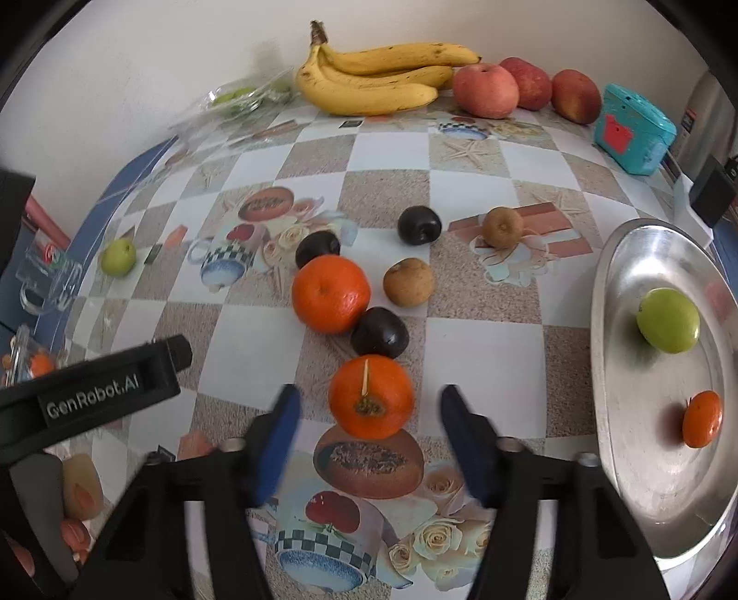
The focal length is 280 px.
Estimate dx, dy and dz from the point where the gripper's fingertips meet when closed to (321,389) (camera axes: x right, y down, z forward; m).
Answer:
(-0.025, 0.001, 0.012)

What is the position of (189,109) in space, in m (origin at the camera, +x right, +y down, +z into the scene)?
(-0.303, -0.354, 0.311)

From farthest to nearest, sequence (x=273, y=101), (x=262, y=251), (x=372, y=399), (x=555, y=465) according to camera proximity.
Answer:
(x=273, y=101) > (x=262, y=251) > (x=372, y=399) > (x=555, y=465)

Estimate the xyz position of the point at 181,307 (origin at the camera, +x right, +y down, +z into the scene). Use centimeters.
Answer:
(-14.1, -0.8, 18.2)

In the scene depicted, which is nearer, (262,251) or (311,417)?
(311,417)

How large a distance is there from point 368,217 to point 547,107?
328 millimetres

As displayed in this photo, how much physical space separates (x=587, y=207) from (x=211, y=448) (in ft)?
1.027

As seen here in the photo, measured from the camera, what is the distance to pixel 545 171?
0.594 ft

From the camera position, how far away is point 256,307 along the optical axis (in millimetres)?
170

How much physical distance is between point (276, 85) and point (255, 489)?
0.410 meters

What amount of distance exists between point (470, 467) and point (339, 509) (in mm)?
74

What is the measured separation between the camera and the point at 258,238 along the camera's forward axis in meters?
0.194

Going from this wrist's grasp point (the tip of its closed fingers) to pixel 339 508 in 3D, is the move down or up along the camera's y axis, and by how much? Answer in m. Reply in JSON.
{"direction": "down", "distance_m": 0.055}

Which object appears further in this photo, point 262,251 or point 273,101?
point 273,101

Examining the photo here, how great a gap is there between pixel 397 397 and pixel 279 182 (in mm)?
207

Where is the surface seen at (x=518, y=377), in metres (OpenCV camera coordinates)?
(0.077, 0.031, 0.127)

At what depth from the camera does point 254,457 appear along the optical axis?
7.0 cm

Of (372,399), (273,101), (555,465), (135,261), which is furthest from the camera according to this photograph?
(273,101)

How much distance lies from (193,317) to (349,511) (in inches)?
6.39

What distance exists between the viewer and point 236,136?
11.74 inches

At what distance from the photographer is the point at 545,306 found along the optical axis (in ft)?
0.456

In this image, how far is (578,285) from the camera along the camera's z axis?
0.140 metres

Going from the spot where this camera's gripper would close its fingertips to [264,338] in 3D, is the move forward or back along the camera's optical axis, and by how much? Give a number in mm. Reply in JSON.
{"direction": "forward", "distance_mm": 30}

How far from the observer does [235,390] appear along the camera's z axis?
0.148m

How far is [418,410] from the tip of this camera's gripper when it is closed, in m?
0.025

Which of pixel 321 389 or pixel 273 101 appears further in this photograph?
pixel 273 101

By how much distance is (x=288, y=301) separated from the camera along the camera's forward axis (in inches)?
6.58
